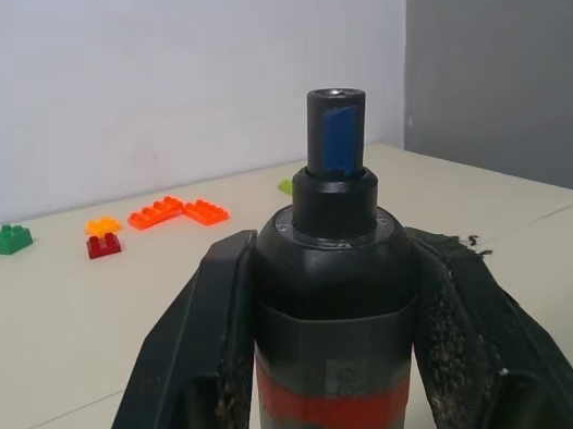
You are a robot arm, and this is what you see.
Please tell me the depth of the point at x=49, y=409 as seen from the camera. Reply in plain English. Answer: The scene depth at the point at x=49, y=409 is 10 in.
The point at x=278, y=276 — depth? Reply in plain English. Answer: From where the picture was taken, the point at x=278, y=276 is about 3 in away.
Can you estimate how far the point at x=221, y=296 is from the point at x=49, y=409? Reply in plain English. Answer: distance from the point at x=49, y=409 to the point at x=221, y=296 is roughly 10 in
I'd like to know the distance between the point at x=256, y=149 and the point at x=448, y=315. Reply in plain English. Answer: Straight-line distance, the point at x=256, y=149 to the point at x=448, y=315: 27 in.
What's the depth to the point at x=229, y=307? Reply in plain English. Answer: The camera's distance to the point at x=229, y=307 comes out to 3 in.
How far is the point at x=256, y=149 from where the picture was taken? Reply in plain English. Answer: The z-distance from the camera to the point at x=256, y=149 is 29 in.
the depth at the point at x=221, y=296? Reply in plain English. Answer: From the viewpoint of this photo, the point at x=221, y=296 is 3 in away.
